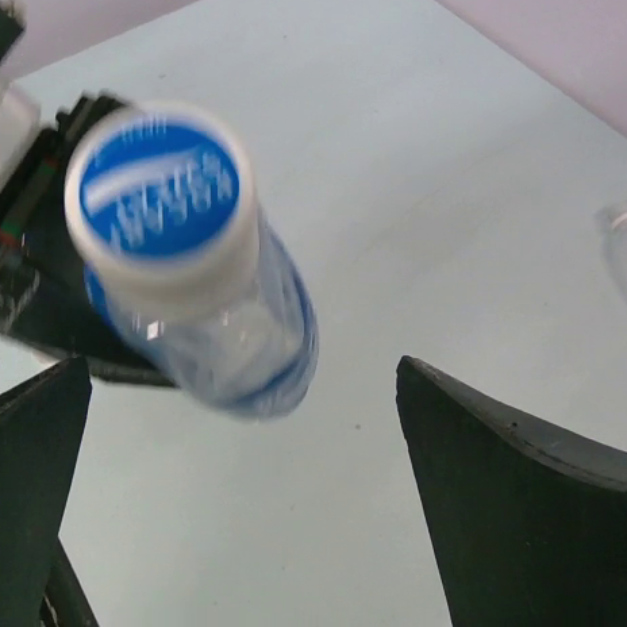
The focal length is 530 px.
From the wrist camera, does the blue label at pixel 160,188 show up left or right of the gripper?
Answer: left
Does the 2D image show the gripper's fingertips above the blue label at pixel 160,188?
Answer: no
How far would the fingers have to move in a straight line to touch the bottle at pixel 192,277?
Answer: 0.071 m
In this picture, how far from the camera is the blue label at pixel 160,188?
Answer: 0.077 m
